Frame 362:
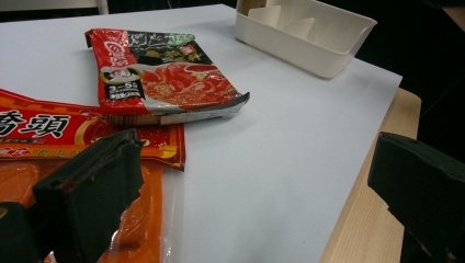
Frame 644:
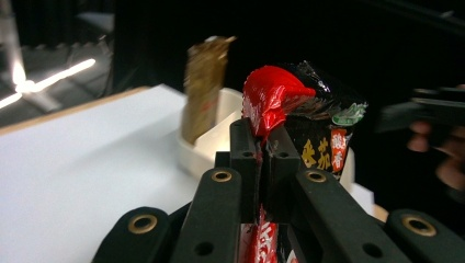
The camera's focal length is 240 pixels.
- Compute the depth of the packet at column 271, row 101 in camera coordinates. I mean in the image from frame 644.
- Its depth is about 0.097 metres.
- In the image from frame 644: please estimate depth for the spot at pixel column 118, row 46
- 1.314 metres.
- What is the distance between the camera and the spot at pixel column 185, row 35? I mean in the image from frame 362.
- 0.367 metres or so.
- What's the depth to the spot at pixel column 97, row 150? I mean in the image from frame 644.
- Estimated at 0.332 metres.
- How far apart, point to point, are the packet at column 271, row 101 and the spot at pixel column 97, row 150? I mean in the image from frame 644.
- Just about 0.314 metres.
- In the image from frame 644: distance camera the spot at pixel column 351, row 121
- I'd estimate 0.140 metres.
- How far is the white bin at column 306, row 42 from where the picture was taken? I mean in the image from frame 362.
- 0.388 metres, roughly.
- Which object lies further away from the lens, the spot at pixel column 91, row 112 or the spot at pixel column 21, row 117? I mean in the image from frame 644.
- The more distant is the spot at pixel column 21, row 117.
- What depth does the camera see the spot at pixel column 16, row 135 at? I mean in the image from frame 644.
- Depth: 0.310 metres.
